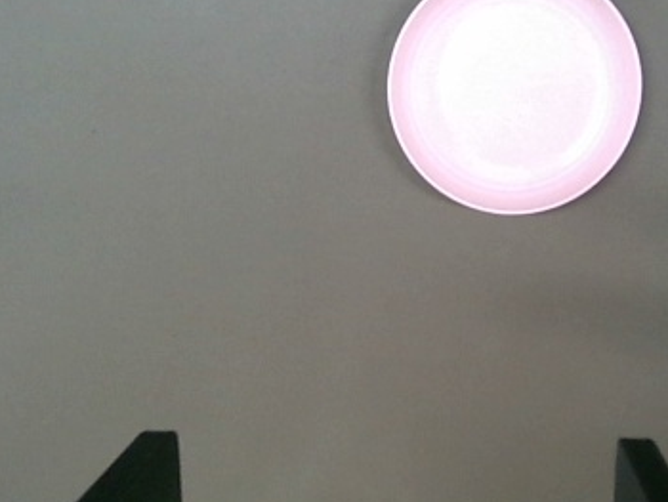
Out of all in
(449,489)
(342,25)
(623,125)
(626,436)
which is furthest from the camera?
(449,489)

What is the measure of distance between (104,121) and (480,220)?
0.329 metres

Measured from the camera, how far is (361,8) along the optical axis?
0.588m

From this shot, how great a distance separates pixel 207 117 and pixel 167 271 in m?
0.142

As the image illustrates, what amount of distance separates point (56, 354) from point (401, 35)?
0.424 meters

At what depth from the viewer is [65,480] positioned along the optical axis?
0.748 metres

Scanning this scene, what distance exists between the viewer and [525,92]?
57.2 cm

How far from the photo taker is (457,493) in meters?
0.678

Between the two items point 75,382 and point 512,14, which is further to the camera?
point 75,382

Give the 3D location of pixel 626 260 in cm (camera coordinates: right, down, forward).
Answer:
(24.6, 0.9, 59.6)

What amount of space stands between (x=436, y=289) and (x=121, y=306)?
11.03 inches

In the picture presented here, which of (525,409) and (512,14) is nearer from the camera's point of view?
(512,14)

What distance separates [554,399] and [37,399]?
1.544 feet

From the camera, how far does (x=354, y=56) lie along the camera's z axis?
1.962ft

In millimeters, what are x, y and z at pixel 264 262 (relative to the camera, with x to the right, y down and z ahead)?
(-58, 9, 658)

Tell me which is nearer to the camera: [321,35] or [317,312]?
[321,35]

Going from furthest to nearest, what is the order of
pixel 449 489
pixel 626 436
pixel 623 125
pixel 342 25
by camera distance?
pixel 449 489, pixel 626 436, pixel 342 25, pixel 623 125

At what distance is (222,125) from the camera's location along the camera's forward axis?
63.4 cm

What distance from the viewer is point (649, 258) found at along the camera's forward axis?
0.592 metres

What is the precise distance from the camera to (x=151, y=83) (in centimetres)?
63.7

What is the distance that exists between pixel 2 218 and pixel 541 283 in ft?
1.548

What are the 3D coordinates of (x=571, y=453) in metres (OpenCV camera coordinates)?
(0.211, 0.180, 0.647)

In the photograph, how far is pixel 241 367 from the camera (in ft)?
2.253
